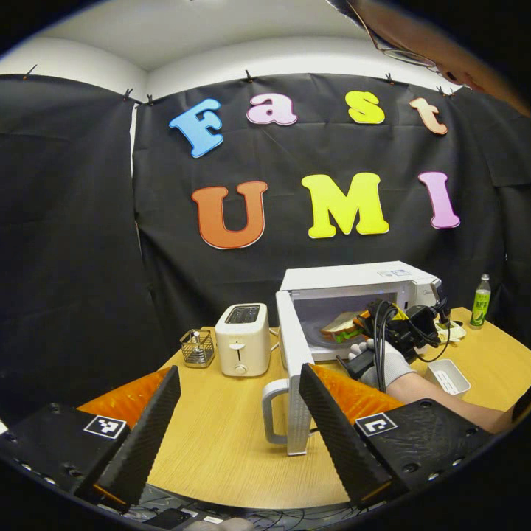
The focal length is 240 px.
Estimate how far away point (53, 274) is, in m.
0.559
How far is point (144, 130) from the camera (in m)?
0.846
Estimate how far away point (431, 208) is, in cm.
72.1
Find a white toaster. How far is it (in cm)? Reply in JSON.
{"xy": [242, 329], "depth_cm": 50.9}
